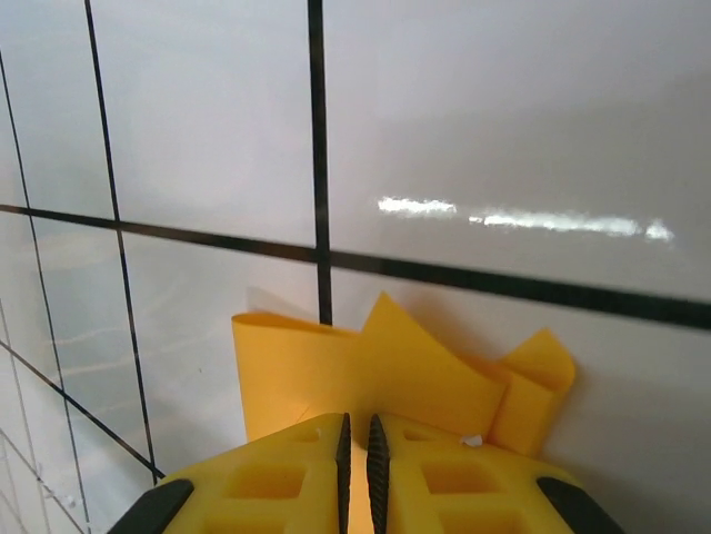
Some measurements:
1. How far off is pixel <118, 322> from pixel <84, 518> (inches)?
7
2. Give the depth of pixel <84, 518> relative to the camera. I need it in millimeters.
261
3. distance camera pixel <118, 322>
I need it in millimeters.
171
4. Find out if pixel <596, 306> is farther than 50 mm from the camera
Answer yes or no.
Yes
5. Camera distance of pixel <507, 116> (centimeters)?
6
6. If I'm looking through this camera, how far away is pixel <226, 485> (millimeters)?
64
